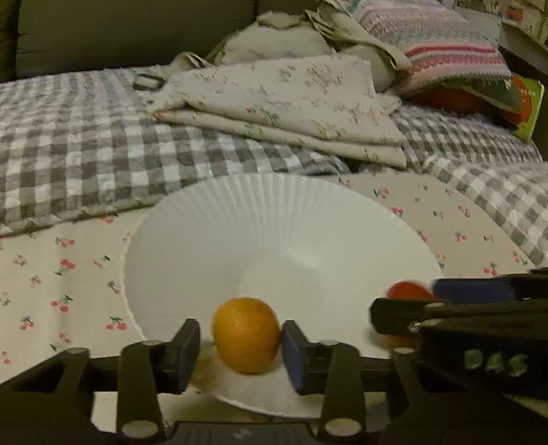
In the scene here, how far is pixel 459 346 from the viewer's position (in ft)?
0.31

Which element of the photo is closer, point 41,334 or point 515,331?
point 515,331

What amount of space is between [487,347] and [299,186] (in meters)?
0.23

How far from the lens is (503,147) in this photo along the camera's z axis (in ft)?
1.80

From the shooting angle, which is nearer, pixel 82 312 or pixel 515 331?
pixel 515 331

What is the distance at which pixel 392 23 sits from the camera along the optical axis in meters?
0.53

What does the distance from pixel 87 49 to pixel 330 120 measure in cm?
56.9

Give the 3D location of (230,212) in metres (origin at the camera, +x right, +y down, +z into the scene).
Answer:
(-0.034, -0.008, 0.276)

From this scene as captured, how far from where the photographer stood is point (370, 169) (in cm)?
39.3

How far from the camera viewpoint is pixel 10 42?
547 millimetres

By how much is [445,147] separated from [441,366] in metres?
0.47

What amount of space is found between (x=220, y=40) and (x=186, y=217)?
0.60 metres

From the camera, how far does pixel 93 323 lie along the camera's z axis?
199mm

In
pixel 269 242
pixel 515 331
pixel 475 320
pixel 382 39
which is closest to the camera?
pixel 515 331

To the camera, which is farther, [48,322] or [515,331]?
[48,322]

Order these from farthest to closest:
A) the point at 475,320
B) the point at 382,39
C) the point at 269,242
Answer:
1. the point at 382,39
2. the point at 269,242
3. the point at 475,320

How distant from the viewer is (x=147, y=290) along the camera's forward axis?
0.19 meters

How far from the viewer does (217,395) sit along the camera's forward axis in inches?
5.27

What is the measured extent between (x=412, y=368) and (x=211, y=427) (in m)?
0.06

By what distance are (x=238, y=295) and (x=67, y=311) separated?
0.398 ft

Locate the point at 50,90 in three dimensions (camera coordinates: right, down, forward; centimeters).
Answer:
(-38.5, -24.3, 48.3)

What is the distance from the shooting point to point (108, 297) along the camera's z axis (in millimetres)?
219

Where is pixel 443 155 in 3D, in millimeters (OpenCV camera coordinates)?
(226, -91, 413)
